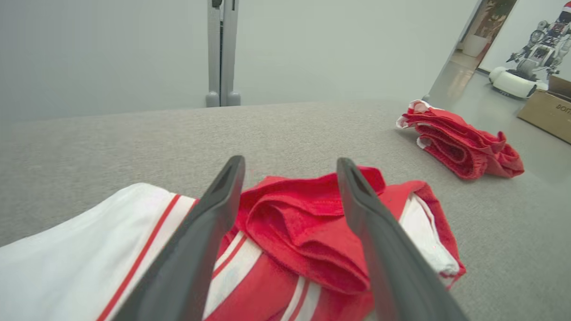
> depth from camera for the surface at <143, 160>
24.4 cm
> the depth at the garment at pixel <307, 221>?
16.2 cm
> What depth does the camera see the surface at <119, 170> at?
22.8 cm
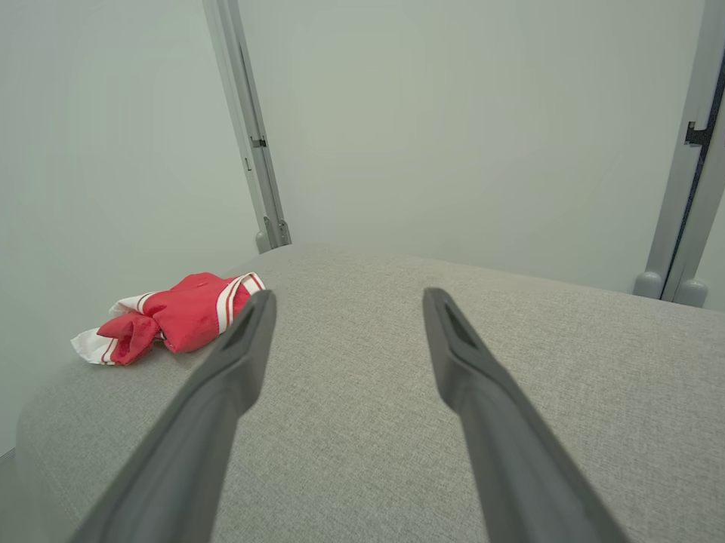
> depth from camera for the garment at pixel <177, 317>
40.0 cm
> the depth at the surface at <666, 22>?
56.1 cm
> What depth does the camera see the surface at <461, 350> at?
9.0 cm
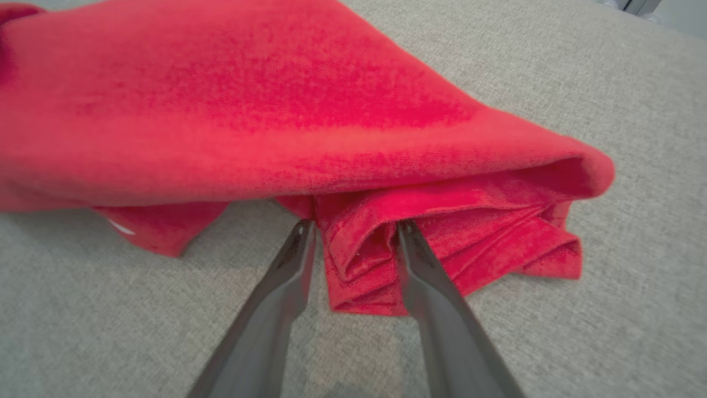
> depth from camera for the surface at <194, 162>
8.2 cm
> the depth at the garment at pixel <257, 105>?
9.2 cm
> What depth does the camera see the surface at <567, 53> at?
18.7 cm
